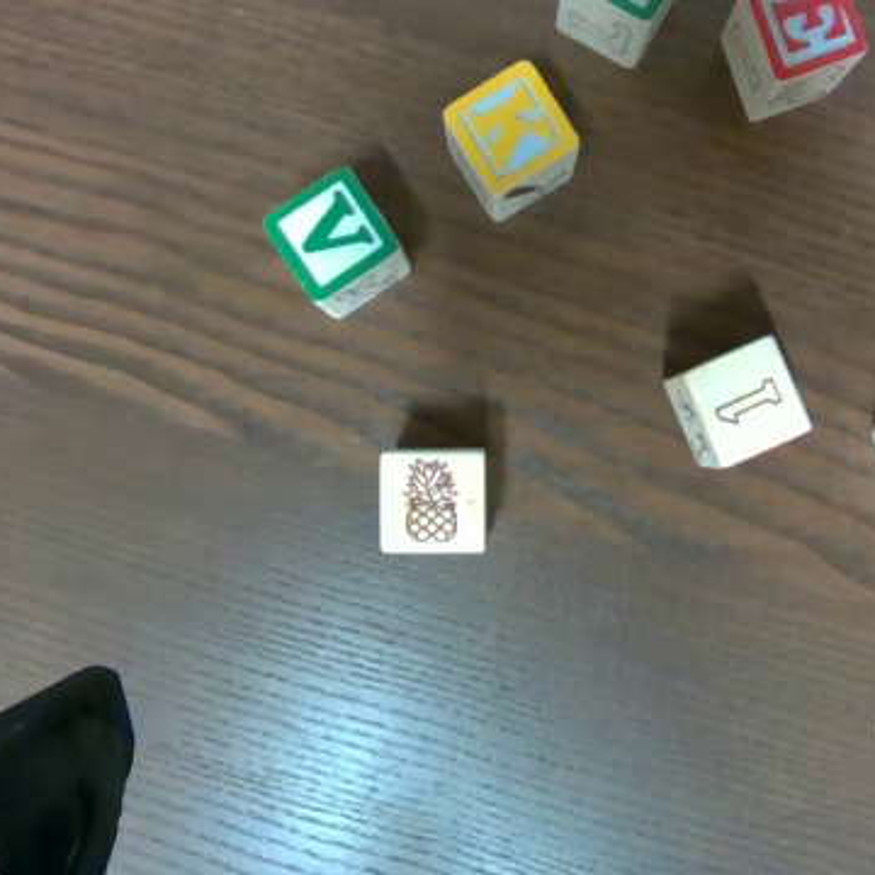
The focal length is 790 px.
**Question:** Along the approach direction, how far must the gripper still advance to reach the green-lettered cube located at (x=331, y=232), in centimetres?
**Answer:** 16 cm

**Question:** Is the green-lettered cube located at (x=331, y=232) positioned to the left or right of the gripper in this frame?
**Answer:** left

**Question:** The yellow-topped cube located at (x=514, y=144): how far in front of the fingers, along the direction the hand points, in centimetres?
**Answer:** 17 cm

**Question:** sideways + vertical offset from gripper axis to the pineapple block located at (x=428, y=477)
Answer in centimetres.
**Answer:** left: 2 cm, then down: 4 cm

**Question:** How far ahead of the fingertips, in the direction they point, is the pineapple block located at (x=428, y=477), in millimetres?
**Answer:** 129 mm

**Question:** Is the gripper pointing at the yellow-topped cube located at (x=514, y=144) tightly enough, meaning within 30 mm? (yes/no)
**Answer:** no

